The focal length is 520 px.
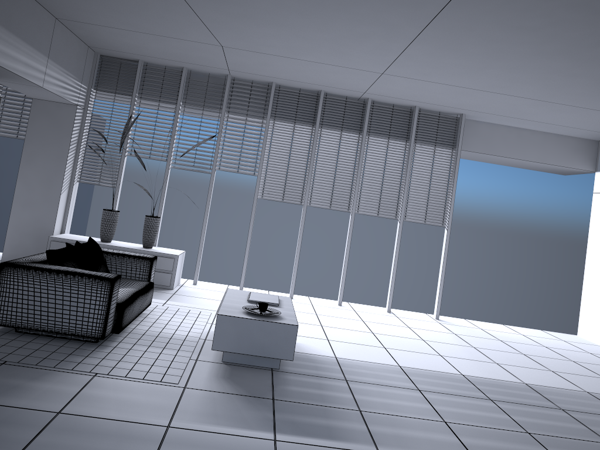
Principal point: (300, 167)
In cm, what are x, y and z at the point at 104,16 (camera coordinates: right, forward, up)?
(-216, 570, 166)

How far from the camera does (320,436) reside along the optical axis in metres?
3.06

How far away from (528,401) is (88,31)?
618 centimetres

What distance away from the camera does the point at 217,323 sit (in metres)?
4.06

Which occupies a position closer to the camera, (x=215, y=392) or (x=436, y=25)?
(x=215, y=392)

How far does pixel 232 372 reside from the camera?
12.8 ft

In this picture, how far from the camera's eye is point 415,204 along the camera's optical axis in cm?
771

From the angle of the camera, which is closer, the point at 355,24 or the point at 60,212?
the point at 355,24

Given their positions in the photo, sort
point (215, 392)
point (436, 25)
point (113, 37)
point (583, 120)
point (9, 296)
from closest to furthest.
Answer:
point (215, 392), point (9, 296), point (436, 25), point (113, 37), point (583, 120)

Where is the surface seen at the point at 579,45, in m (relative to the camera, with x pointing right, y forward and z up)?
(2.41, 4.46, 1.05)

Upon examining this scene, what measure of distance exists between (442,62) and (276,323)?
10.6 ft

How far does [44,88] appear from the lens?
19.7 ft

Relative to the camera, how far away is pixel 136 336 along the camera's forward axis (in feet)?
14.6

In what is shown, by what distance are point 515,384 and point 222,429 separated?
308 cm

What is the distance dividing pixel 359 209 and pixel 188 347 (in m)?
3.85

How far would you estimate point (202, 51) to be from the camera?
652cm

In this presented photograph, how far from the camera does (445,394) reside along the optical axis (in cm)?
419

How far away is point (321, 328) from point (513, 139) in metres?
4.45

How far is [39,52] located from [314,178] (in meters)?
3.91

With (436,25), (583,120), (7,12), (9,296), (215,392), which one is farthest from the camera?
(583,120)

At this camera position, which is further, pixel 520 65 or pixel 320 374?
pixel 520 65

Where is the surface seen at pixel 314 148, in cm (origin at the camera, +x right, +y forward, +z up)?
(22, 753, 28)

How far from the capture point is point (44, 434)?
2596mm
